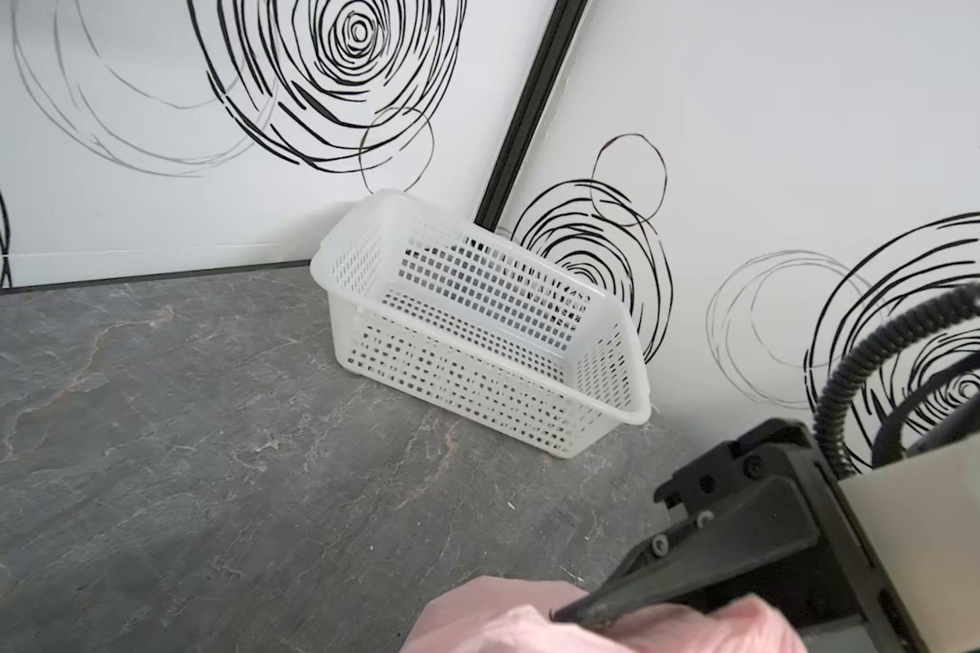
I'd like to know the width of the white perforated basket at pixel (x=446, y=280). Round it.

around 35 centimeters

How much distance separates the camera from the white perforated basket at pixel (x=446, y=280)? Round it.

around 67 centimeters

